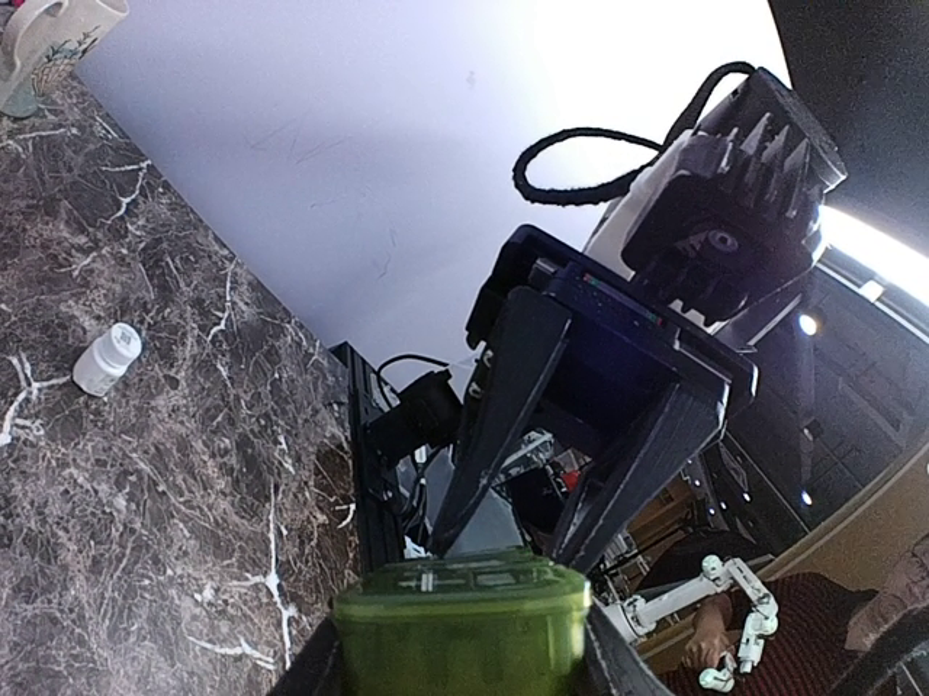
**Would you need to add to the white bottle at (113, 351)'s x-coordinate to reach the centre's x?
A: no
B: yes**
B

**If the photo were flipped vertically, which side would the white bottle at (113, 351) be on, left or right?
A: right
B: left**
B

